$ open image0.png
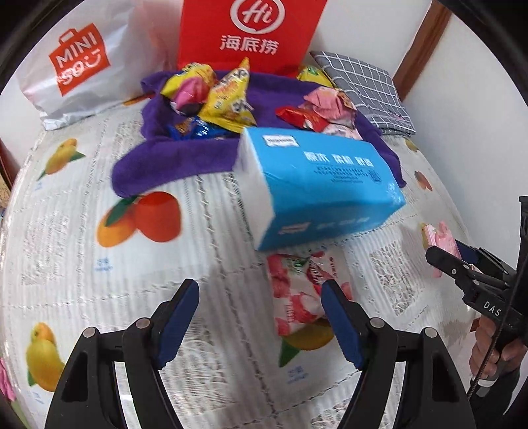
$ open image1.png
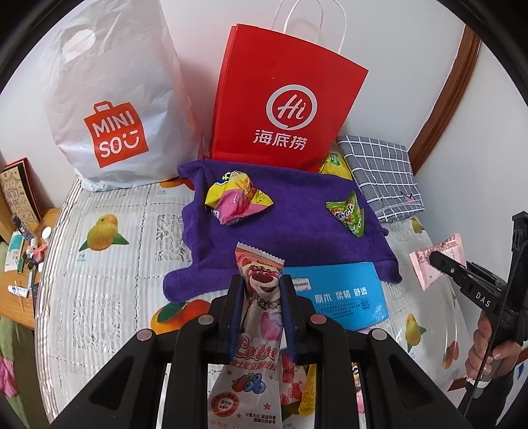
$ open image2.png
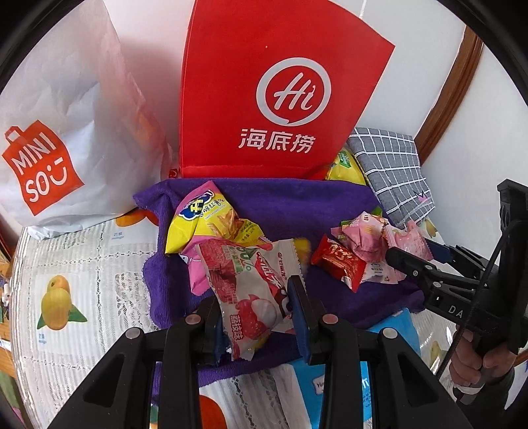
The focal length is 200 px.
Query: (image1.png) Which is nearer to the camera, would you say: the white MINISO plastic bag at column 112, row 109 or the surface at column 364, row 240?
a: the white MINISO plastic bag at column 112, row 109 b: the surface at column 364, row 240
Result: a
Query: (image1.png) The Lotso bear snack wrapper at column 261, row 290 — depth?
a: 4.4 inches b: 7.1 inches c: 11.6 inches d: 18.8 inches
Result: a
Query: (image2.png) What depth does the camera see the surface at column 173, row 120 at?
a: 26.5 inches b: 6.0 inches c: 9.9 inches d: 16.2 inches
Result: c
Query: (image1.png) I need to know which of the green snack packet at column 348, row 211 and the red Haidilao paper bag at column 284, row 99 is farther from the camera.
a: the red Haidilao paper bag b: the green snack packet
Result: b
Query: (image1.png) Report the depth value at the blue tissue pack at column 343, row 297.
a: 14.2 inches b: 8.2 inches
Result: b
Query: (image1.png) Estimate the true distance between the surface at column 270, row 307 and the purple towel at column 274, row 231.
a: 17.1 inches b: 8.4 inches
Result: b
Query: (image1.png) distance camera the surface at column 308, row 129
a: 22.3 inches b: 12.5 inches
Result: b
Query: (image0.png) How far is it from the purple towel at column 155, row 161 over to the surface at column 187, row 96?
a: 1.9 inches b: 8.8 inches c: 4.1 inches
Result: c
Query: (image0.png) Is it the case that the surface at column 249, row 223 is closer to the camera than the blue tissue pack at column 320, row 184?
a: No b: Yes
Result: a
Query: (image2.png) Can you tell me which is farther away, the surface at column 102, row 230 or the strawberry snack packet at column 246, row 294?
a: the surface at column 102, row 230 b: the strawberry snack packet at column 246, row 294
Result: a
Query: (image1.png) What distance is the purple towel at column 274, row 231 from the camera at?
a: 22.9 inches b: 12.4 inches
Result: b
